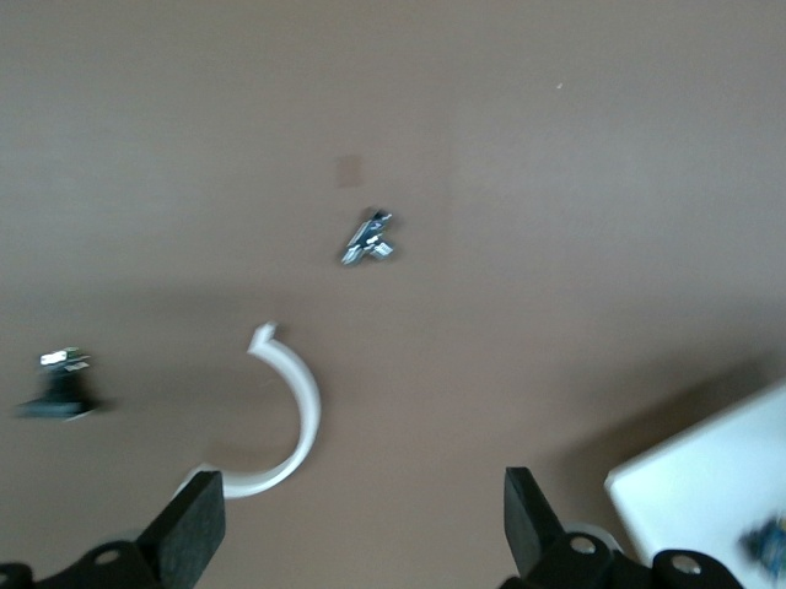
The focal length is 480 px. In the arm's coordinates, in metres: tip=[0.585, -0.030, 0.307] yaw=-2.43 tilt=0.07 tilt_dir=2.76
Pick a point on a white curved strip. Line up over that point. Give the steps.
White curved strip: pixel (238, 484)
Spot straight below the gripper: (376, 315)
Error right in the picture ≈ -0.143 m
Error up in the picture ≈ -0.169 m
Picture right, in the arm's axes = (cos(yaw), sin(yaw)) = (cos(-2.43), sin(-2.43)) = (-0.757, -0.653)
Picture up, in the arm's axes = (-sin(yaw), cos(yaw)) = (0.653, -0.757)
Move = error right · picture right + error up · picture up = -0.143 · (-0.757, -0.653) + (-0.169) · (0.653, -0.757) = (-0.002, 0.221) m
Goal = tip + move = (0.585, -0.030) + (-0.002, 0.221) = (0.583, 0.191) m
Length of the move = √((-0.002)² + 0.221²) = 0.221 m
Already lined up (within 0.02 m)? 0.221 ≥ 0.02, so no
